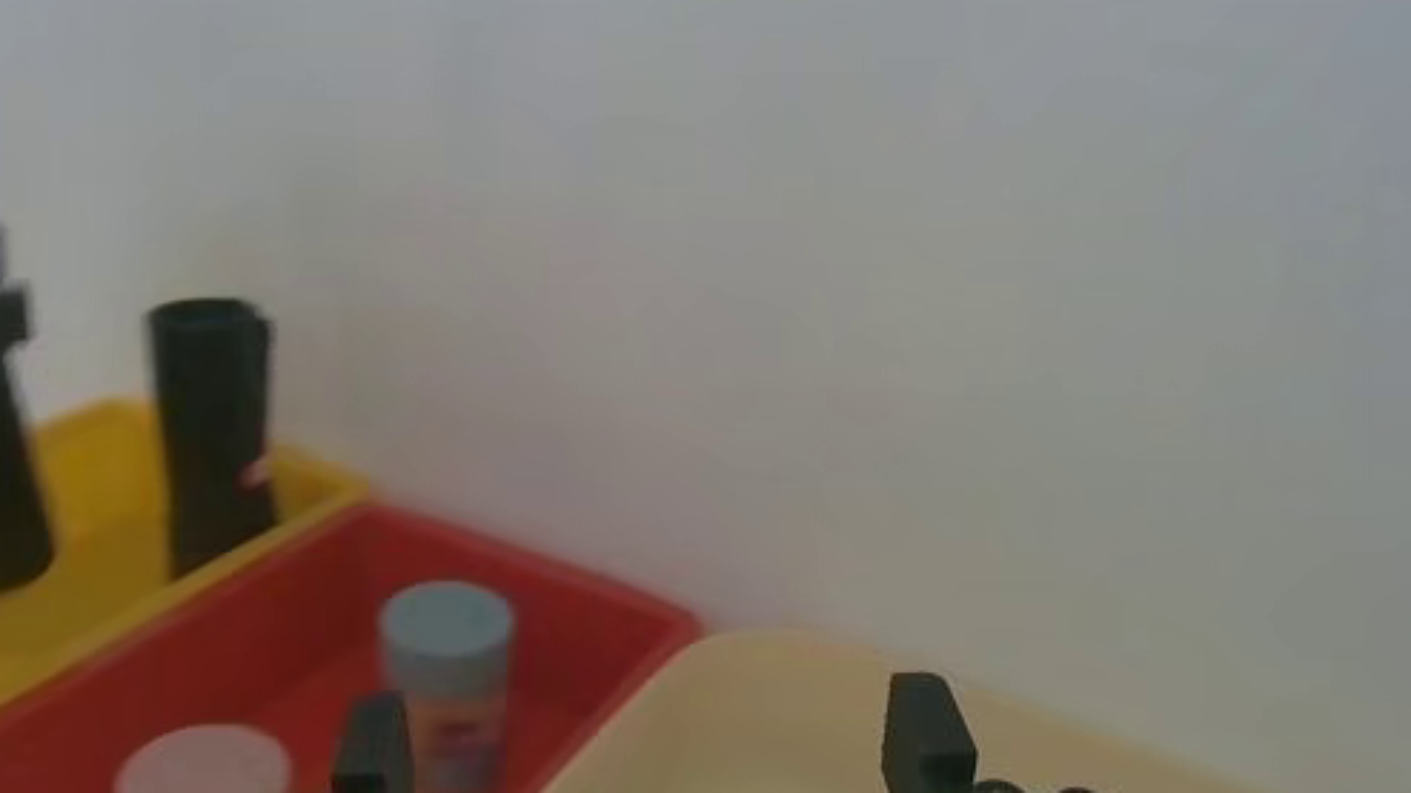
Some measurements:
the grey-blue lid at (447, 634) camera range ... 41.6 cm.
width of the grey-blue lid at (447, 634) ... 4.7 cm.
